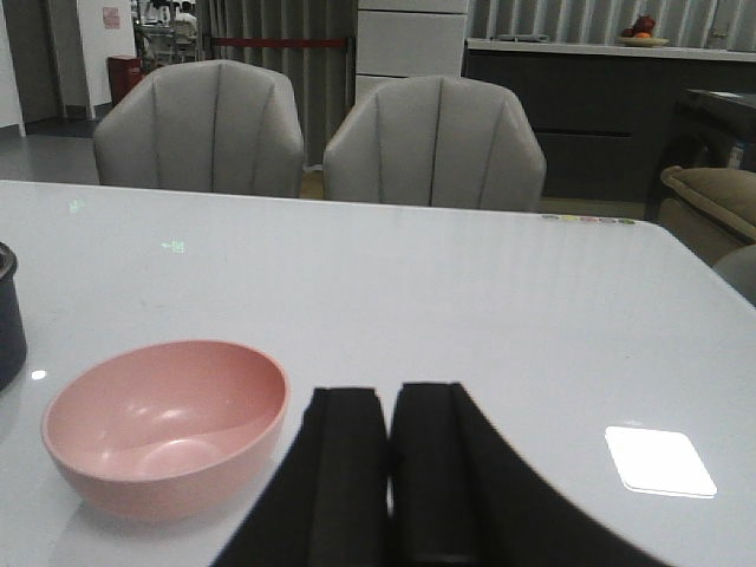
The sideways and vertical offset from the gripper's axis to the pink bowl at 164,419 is 14.3 centimetres to the left and 15.7 centimetres down.
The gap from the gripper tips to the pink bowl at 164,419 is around 31.1 centimetres.
